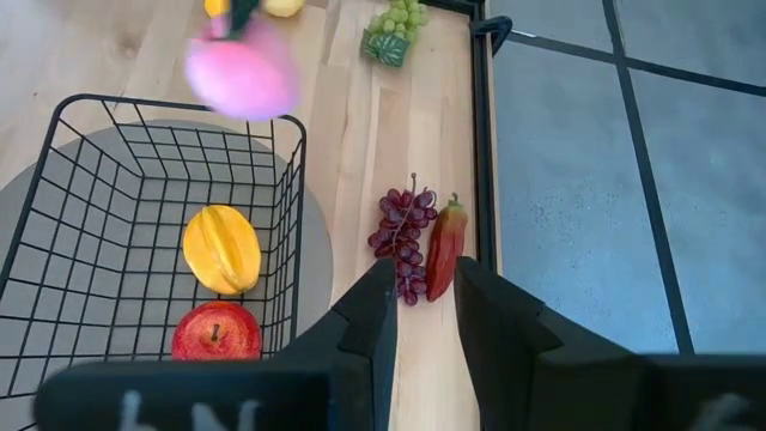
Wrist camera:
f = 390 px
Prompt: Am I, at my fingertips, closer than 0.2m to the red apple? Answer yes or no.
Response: no

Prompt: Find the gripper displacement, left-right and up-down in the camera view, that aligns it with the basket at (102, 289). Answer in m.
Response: left: 0.311m / down: 0.163m

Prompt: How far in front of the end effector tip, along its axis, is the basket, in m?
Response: about 0.262m

